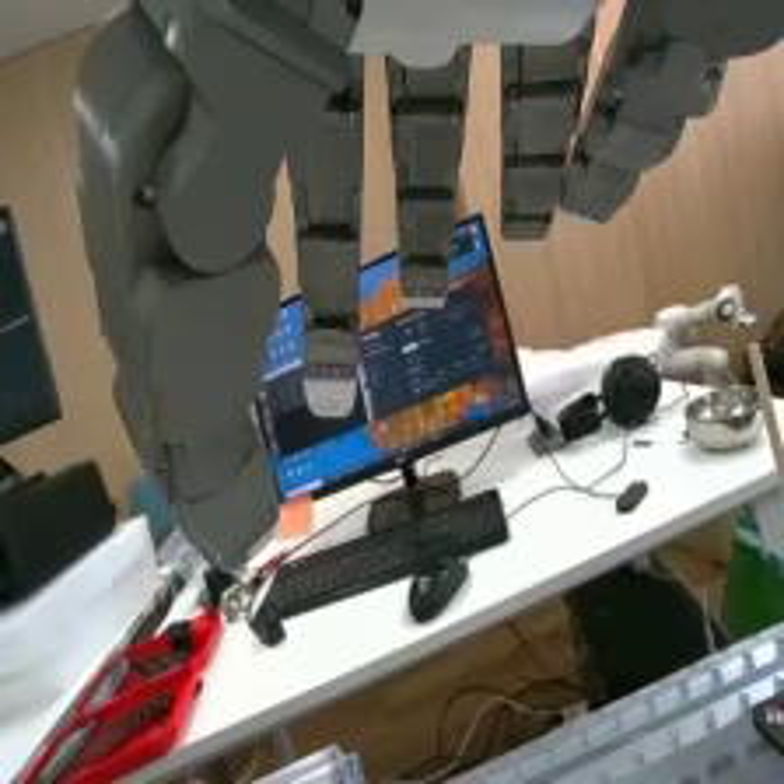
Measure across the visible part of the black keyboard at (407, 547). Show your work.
Real size ≈ 43.6 cm
Edge pixels: (258, 612), (499, 508)
Apparent size = √((499 - 258)² + (612 - 508)²) = 262 px
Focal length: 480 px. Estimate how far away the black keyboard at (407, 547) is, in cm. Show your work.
Distance = focal length · real size / apparent size = 480 · 43.6 / 262 = 79.9 cm
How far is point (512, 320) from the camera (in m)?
2.560
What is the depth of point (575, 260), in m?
2.564
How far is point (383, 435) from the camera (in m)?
1.000
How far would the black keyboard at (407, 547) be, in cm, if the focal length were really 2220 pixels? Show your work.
Distance = focal length · real size / apparent size = 2220 · 43.6 / 262 = 369.4 cm
